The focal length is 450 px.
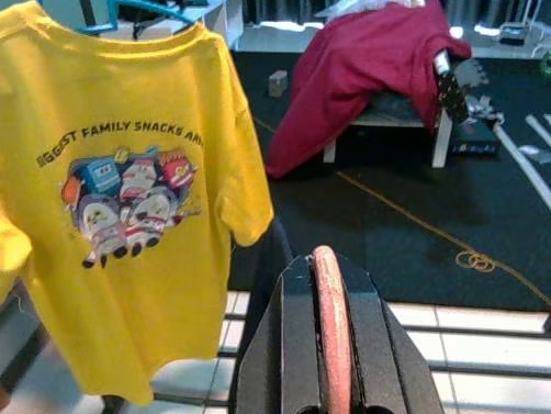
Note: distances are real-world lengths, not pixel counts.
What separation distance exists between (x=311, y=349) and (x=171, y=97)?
0.488 m

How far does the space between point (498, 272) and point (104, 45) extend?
47.34 inches

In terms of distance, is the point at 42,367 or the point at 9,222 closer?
the point at 9,222

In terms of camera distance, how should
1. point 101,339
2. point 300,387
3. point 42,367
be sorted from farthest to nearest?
point 42,367 > point 101,339 > point 300,387

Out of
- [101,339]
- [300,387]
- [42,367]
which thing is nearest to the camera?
[300,387]

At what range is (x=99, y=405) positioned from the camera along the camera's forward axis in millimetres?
975

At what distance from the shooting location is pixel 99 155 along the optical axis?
507 millimetres

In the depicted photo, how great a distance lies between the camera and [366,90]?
1.464 meters

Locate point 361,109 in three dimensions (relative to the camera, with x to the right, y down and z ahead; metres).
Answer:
(0.290, -0.331, 1.499)

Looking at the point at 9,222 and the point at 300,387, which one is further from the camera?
the point at 9,222

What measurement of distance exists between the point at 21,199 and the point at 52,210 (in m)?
0.033

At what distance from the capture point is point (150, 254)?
2.017 feet

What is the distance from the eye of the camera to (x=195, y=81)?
0.531 meters

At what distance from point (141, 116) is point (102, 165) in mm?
72

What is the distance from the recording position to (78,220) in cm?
52.7

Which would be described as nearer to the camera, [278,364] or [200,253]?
[278,364]

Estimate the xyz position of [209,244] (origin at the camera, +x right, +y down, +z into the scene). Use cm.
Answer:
(-9.9, 5.5, 65.8)

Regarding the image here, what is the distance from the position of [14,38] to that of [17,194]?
166 millimetres

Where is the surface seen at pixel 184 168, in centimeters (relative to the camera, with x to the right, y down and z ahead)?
(-11.7, -5.0, 57.3)

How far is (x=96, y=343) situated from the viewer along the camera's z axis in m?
0.623

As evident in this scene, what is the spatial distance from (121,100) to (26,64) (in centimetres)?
9.6

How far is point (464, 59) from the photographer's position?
1544mm

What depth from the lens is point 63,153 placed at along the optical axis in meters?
0.484
